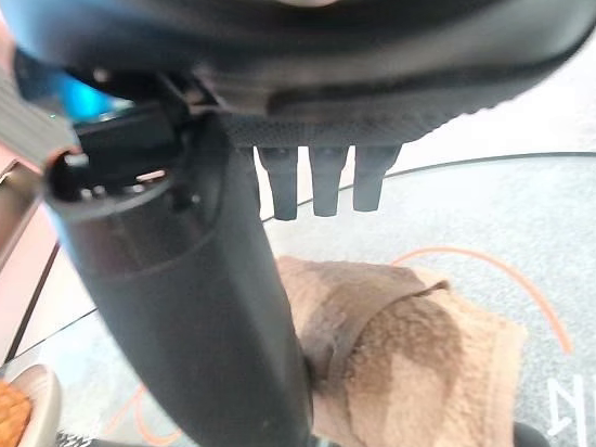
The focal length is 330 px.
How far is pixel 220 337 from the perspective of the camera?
0.220 feet

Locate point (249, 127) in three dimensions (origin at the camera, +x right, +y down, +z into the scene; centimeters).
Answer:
(-1.0, -1.9, 6.7)

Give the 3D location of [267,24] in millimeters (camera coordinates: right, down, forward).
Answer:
(-4, -26, 44)

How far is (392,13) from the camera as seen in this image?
43 millimetres

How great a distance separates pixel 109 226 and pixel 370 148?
7.4 centimetres

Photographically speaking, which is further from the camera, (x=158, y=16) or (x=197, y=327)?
(x=197, y=327)

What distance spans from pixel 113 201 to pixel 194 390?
0.151 feet

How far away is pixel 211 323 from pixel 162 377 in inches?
0.73

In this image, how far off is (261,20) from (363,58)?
0.01 metres

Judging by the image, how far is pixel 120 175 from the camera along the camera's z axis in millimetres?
58

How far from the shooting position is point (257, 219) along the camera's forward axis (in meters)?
0.07

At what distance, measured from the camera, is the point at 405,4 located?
1.67 inches

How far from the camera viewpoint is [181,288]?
58 millimetres

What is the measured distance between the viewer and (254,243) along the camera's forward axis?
0.07m

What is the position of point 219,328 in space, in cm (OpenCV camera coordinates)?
(-1.6, 2.1, 6.6)

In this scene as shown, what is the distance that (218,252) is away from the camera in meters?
0.06

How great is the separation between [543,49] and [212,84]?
50mm

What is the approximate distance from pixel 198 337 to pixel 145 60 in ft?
0.16

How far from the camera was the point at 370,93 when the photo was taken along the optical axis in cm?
5.4

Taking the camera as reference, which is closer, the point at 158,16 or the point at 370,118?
the point at 158,16
